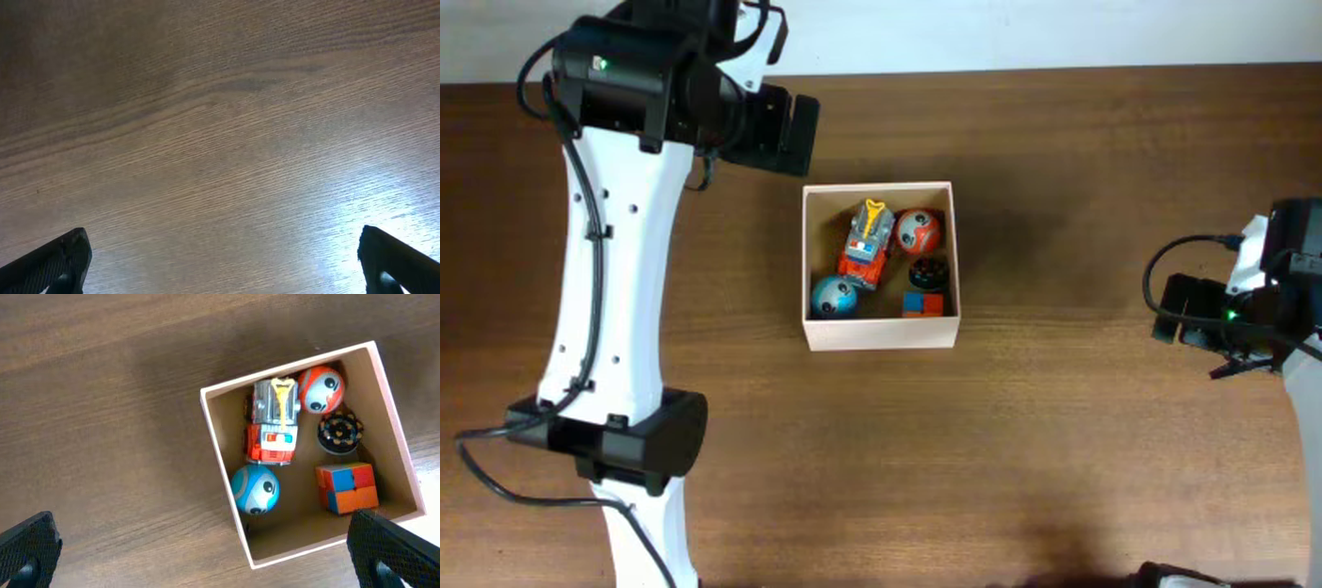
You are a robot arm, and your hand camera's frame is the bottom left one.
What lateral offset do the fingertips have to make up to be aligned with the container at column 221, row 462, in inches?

0.6 inches to the right.

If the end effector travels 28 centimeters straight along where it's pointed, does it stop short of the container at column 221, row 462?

No.

